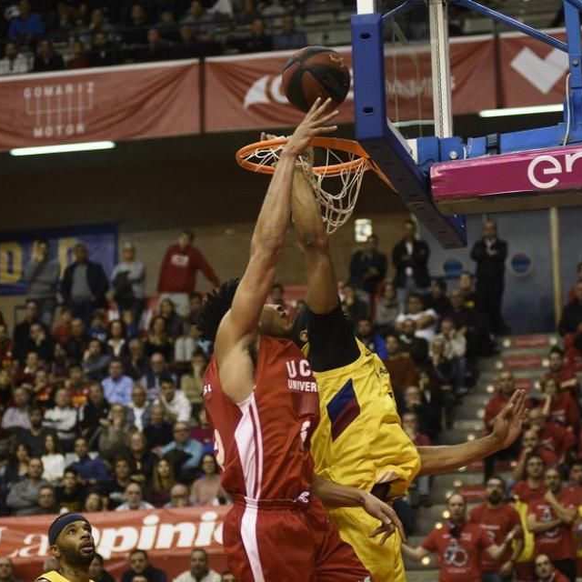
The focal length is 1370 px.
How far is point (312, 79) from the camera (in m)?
6.051
